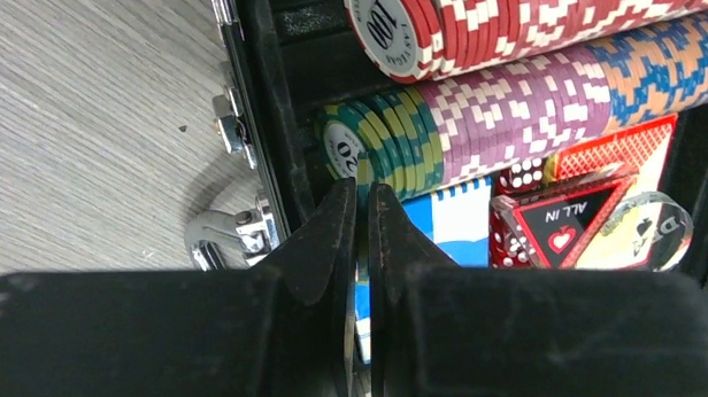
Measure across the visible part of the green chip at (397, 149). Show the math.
Physical size ≈ 3.4 cm
Opposite edges: (377, 95), (414, 193)
Size in pixels = √((414 − 377)² + (193 − 95)²) = 105 px
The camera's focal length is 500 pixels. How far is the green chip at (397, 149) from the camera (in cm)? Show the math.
Distance = focal length × physical size / size in pixels = 500 × 3.4 / 105 = 16.2 cm
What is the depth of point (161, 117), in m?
0.172
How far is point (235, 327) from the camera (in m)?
0.037
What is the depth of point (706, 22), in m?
0.190
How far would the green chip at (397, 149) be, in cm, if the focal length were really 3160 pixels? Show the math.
Distance = focal length × physical size / size in pixels = 3160 × 3.4 / 105 = 102.3 cm
